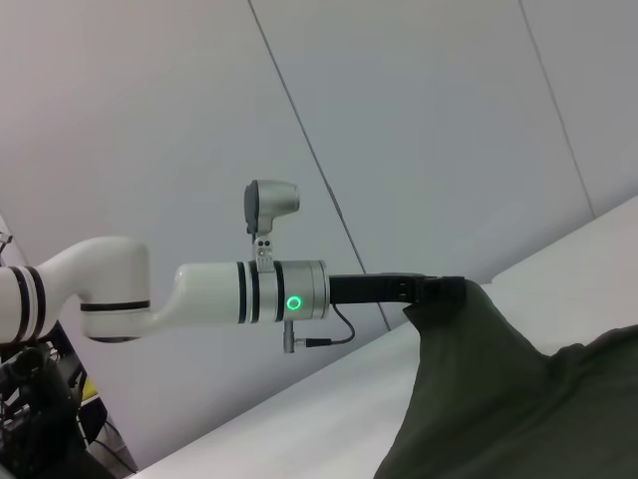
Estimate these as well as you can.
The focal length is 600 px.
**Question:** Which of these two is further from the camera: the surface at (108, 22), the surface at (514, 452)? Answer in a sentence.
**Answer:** The surface at (108, 22) is the farther one.

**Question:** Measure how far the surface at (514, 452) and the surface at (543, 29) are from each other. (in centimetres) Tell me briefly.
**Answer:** Just about 68.8 centimetres.

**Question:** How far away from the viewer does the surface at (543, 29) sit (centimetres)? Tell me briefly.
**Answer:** Somewhere near 93.0 centimetres.

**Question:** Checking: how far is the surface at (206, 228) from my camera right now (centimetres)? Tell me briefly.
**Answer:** 83.3 centimetres, roughly.

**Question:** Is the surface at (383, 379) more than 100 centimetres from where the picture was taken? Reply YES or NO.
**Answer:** NO

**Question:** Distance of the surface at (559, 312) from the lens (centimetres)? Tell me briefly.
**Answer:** Roughly 70.9 centimetres.

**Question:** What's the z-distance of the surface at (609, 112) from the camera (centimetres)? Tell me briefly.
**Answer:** Somewhere near 97.8 centimetres.

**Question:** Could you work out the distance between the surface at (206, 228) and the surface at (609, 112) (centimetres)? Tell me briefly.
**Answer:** Estimated: 66.3 centimetres.

